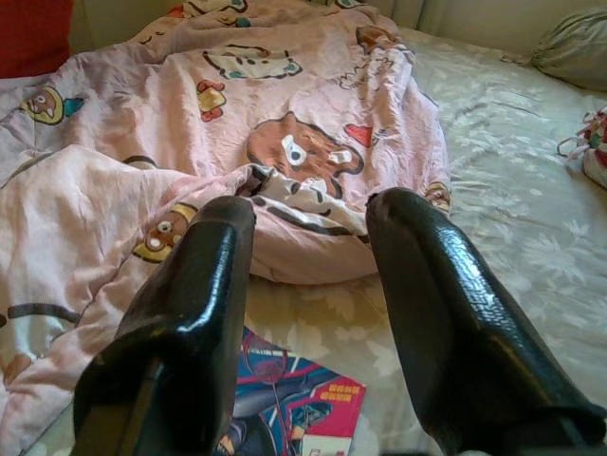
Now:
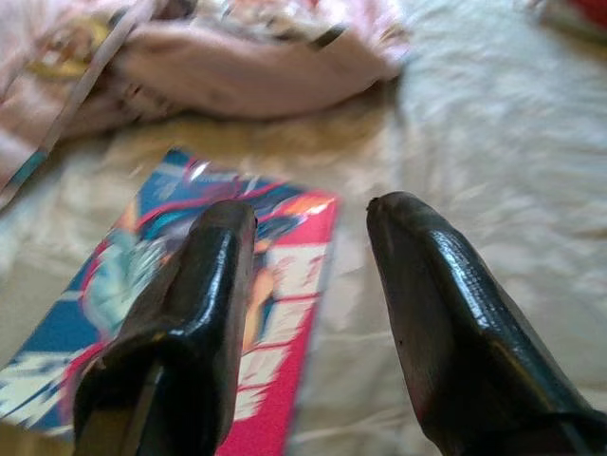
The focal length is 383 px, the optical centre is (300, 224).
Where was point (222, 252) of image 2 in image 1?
on the gripper
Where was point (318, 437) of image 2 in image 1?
out of view
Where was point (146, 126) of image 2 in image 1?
hidden
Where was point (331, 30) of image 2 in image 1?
hidden
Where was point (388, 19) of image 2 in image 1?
[432, 176]
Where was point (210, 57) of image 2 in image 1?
[275, 244]
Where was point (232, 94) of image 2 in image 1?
[289, 270]
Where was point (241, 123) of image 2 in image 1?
[292, 288]
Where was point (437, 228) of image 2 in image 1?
on the gripper
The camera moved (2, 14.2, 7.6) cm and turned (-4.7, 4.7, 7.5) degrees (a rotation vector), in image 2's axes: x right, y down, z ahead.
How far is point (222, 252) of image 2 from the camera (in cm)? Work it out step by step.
In image 1: it moves with the camera, so can't triangulate
Depth by eye ≈ 6.9 cm
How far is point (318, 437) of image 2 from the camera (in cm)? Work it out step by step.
In image 1: out of view, so can't triangulate
Depth by eye ≈ 20.5 cm
